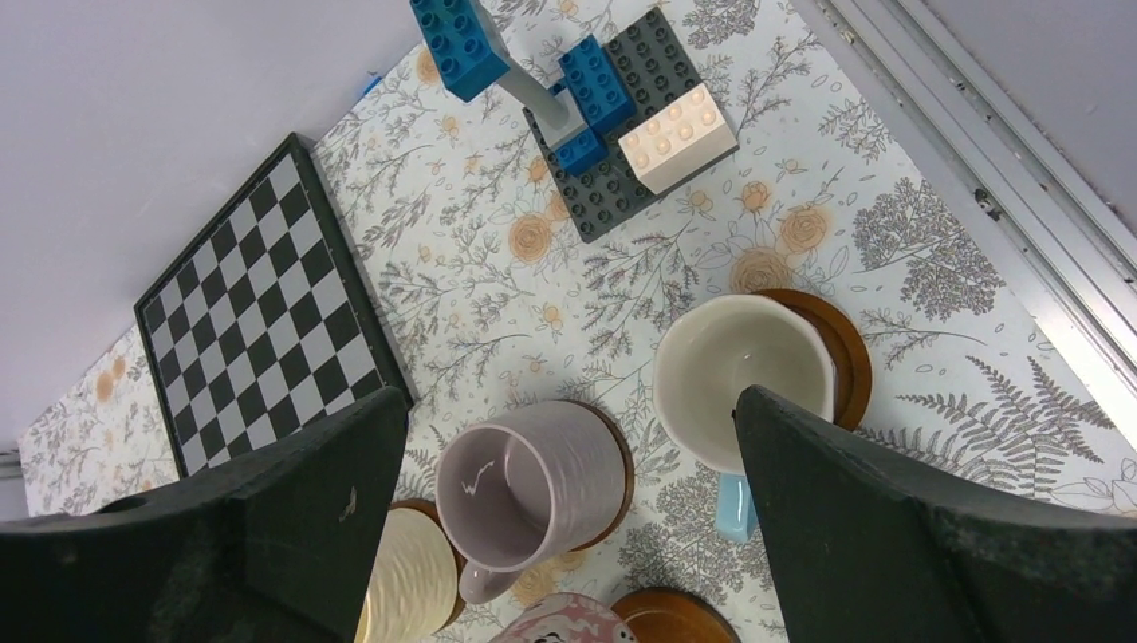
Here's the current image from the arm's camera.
Q1. Which way, right or left, should the view swing so the shot moves off the lilac mug and onto the light blue cup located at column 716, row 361?
(A) left
(B) right
A1. (B)

Q2. If a person described the lilac mug as being to the left of the light blue cup here, did they make an error?
(A) no
(B) yes
A2. (A)

